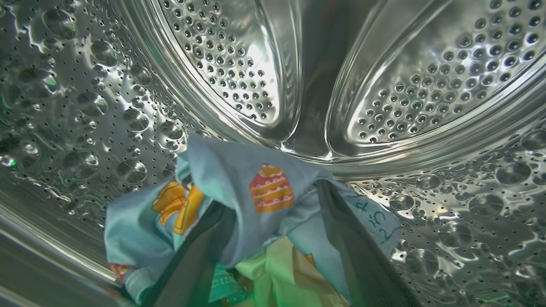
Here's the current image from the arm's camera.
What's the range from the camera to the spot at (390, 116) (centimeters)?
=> Around 24.4cm.
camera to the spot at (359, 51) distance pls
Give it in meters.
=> About 0.206m from the camera.
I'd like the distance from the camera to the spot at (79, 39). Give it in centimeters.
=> The camera is 18.1cm from the spot at (79, 39).
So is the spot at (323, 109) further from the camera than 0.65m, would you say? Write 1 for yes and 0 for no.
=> 0
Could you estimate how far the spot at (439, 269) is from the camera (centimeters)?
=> I'd say 17.1cm.
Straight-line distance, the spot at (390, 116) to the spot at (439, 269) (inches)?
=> Around 6.3in, point to point.
